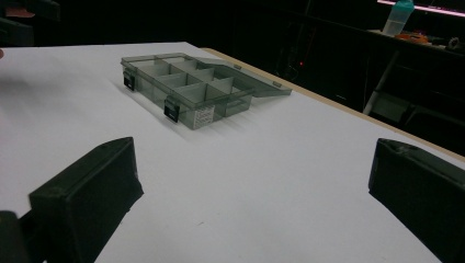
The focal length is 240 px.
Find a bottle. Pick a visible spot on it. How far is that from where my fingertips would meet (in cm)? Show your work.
Where the fingertips would meet: pixel (250, 145), depth ≈ 11.2 cm
Bottle: pixel (397, 16), depth ≈ 110.5 cm
Forward = object depth − fingertip depth = 110.5 − 11.2 = 99.3 cm
Right of the fingertips ≈ 76.4 cm
Down from the fingertips ≈ -54.1 cm
Straight-line distance = √(forward² + right² + down²) = √(99.3² + 76.4² + (-54.1)²) = 136.5 cm
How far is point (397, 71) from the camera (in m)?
1.427
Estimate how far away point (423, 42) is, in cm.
103.6
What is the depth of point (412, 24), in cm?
149.1
